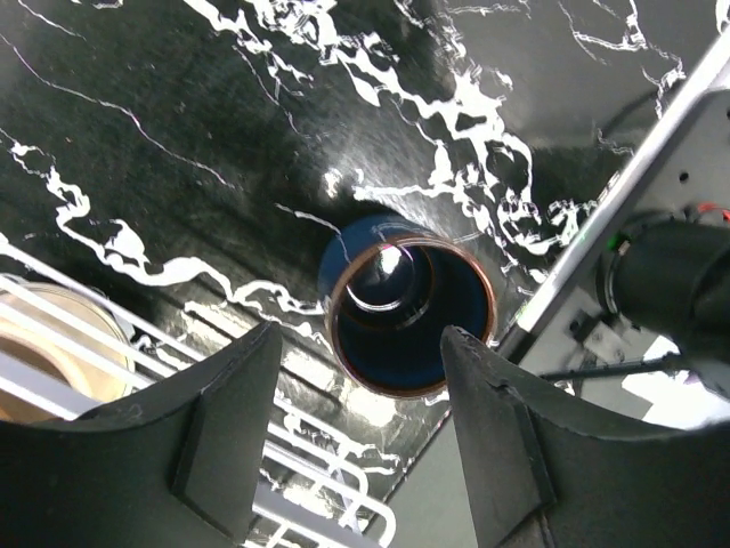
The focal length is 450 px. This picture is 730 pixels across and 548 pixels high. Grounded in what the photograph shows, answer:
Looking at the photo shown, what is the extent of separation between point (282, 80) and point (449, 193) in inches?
3.95

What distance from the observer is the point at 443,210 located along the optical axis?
23.7cm

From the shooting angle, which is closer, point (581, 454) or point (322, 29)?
point (581, 454)

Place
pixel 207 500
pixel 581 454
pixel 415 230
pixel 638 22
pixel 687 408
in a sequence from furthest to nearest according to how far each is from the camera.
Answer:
pixel 687 408 → pixel 638 22 → pixel 415 230 → pixel 207 500 → pixel 581 454

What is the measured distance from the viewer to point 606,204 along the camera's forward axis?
0.821ft

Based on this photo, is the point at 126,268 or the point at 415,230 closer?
the point at 415,230

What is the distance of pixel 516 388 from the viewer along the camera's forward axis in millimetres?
90

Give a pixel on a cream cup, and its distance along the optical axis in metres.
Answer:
(46, 343), 0.159 metres

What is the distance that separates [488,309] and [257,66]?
0.498 feet

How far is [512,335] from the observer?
262mm

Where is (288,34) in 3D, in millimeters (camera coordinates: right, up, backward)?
(-36, 112, -204)

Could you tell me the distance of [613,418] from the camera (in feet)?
0.242

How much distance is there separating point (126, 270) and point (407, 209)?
0.145 meters

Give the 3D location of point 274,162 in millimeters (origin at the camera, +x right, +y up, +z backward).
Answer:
(-45, 57, -218)

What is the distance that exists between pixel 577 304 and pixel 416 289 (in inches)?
3.88

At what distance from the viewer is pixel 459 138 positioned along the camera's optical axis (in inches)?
8.98

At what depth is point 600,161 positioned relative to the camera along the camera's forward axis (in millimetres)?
243

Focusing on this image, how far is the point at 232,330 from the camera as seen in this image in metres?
0.235
